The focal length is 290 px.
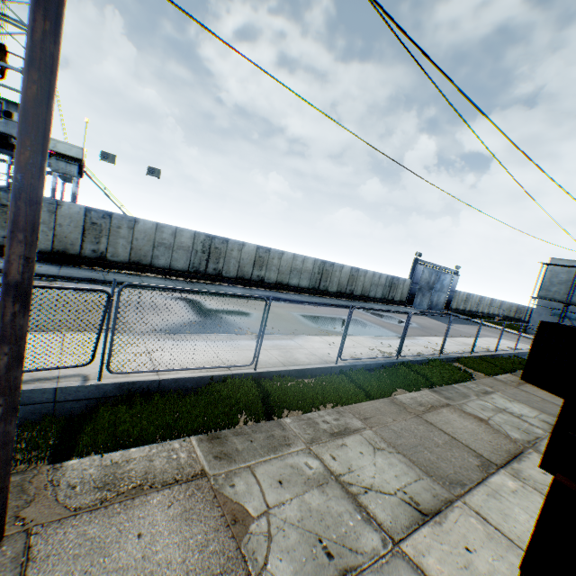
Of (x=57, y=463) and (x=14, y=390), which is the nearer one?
(x=14, y=390)

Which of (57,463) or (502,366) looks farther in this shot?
(502,366)

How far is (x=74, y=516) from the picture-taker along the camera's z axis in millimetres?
3357

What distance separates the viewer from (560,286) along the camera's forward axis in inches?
1387

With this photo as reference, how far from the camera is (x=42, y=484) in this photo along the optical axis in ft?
11.9

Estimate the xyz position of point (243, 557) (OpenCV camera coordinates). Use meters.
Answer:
(-0.52, 3.12, 3.33)

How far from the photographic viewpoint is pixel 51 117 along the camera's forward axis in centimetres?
246

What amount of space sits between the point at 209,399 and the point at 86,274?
1250cm

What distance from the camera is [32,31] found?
2254 millimetres

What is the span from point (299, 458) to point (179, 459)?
2.03 m

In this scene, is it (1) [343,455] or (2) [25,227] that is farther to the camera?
(1) [343,455]

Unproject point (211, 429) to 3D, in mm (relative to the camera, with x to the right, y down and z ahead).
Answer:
(-1484, 2734, 5555)

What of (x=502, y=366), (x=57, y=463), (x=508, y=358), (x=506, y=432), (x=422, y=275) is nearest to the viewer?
(x=57, y=463)

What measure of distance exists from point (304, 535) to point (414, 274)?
1397 inches

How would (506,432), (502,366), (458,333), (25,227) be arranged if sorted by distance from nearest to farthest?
(25,227) < (506,432) < (502,366) < (458,333)

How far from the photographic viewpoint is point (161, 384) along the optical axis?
672 cm

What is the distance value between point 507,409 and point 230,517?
1011 cm

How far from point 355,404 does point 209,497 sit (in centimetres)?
466

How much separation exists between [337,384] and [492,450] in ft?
13.1

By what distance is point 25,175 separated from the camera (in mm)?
2404

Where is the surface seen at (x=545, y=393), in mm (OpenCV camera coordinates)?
(11282, 4627, 12602)

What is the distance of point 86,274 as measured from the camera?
1488cm

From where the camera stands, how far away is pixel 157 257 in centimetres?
1864
